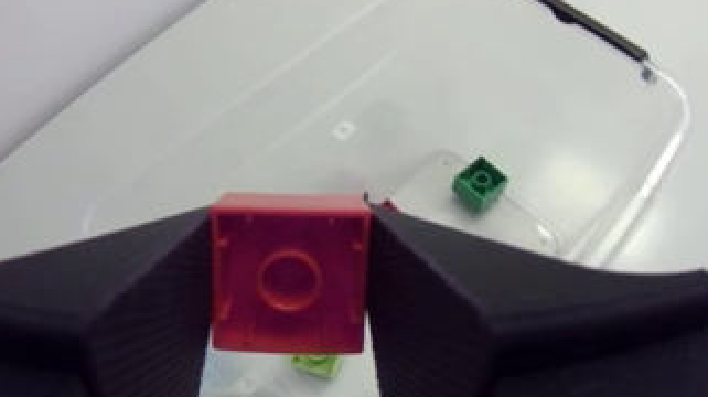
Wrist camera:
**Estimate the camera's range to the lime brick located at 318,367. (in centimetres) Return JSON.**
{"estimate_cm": 33.6}

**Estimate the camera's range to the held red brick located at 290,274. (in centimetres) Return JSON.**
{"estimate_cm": 10.0}

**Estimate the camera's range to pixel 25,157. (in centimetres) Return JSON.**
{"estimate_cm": 47.2}

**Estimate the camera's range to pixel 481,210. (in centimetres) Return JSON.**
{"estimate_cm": 39.1}

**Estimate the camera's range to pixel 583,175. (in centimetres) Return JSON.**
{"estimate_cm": 39.9}

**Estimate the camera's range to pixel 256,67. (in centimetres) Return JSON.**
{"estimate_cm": 49.4}

